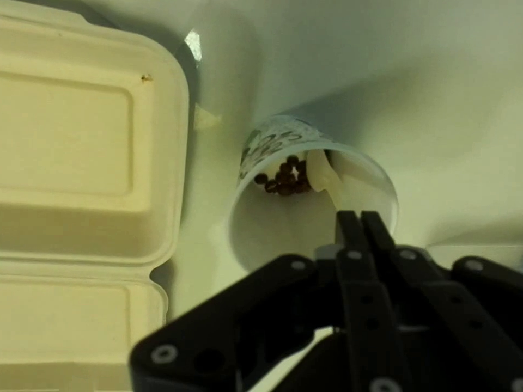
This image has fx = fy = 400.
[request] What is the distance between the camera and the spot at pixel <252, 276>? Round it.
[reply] The depth is 11 centimeters.
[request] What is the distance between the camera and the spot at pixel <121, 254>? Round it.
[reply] The depth is 28 centimeters.
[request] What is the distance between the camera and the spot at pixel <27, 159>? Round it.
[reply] The depth is 28 centimeters.
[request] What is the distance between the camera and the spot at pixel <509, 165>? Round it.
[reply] The depth is 32 centimeters.
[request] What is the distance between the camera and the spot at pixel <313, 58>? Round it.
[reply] The depth is 27 centimeters.
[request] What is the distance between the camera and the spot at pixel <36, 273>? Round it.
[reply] The depth is 28 centimeters.
